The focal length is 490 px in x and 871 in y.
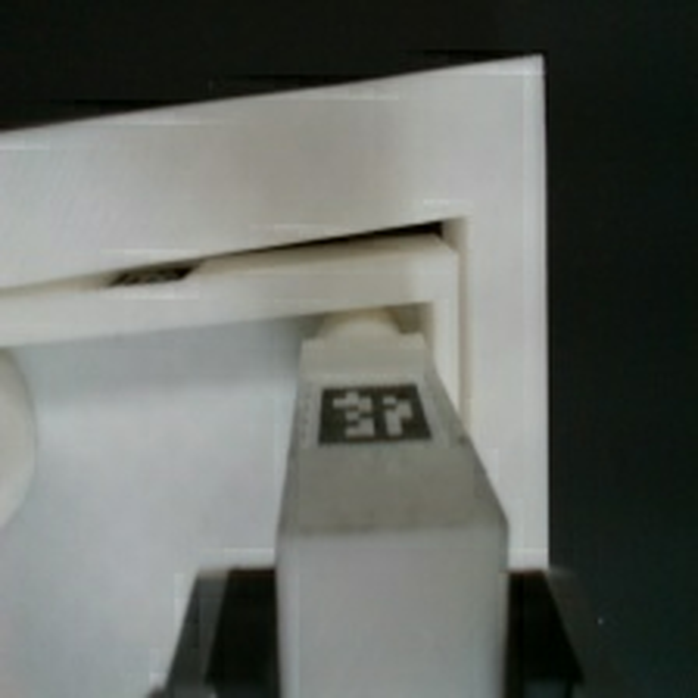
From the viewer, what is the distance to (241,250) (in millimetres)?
122

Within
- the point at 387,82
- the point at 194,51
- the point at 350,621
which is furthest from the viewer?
the point at 194,51

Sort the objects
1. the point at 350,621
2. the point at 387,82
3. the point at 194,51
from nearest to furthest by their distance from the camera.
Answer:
the point at 350,621
the point at 387,82
the point at 194,51

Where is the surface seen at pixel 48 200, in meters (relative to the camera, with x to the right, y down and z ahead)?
(-0.073, -0.019, 0.117)

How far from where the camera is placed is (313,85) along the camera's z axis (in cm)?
14.4

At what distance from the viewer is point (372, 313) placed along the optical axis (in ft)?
0.376

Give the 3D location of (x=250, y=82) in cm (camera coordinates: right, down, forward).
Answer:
(-3.0, -4.3, 14.3)

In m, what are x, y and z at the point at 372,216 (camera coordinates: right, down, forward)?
(0.004, -0.018, 0.121)

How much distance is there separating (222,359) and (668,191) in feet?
0.462

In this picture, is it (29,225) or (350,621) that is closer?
(350,621)

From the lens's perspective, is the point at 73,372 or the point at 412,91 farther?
the point at 73,372

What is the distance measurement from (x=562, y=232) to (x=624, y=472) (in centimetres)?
5.1

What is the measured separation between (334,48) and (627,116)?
0.089 meters

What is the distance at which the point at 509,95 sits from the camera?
119 millimetres

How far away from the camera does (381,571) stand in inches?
2.48

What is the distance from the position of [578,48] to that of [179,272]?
120 mm

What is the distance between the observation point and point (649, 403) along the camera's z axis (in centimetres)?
16.1

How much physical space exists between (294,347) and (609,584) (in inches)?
4.55

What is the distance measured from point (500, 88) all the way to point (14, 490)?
14.6 centimetres

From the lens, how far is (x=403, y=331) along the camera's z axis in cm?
11.6

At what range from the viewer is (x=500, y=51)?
146 millimetres

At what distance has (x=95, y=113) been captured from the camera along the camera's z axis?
0.464 ft
